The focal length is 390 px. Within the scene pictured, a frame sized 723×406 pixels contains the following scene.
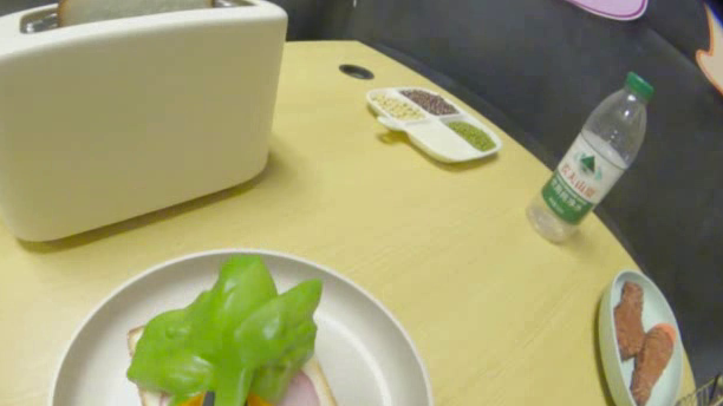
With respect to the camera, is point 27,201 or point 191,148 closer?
point 27,201

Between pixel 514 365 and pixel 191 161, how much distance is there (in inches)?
11.58

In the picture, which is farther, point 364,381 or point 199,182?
point 199,182

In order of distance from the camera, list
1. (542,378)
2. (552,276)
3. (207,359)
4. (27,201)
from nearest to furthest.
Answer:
(207,359)
(27,201)
(542,378)
(552,276)

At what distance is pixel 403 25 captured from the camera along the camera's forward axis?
2.322 ft

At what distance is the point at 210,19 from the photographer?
0.576 feet

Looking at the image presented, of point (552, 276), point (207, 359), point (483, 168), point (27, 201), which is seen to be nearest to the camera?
point (207, 359)

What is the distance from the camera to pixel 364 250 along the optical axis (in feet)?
0.977

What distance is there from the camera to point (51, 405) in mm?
112

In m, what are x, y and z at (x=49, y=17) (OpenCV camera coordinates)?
(-0.182, -0.154, 0.164)

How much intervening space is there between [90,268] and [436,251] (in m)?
0.267

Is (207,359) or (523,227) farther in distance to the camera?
(523,227)

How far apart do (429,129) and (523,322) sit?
26.4cm

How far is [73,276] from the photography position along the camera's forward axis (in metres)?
0.197

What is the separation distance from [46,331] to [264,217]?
185 millimetres

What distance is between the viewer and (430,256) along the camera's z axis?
0.316 metres

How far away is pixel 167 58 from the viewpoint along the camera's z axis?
171 mm

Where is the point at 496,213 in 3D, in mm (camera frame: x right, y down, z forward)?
(146, 8, 396)

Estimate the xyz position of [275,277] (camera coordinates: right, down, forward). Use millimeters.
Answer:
(-50, 52, 224)

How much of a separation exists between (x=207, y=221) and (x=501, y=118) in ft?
1.894

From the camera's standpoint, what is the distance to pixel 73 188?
0.185 m

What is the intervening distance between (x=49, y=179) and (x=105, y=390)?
0.144m

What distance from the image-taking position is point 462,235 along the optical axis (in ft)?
1.143
